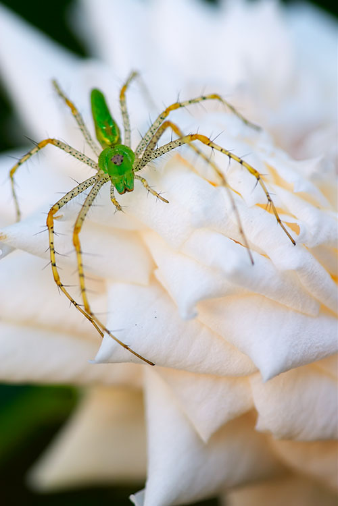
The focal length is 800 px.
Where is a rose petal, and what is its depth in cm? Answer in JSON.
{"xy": [164, 334], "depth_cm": 10.2}
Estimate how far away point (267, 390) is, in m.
0.104
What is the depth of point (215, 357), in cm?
10.3
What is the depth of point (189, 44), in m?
0.145
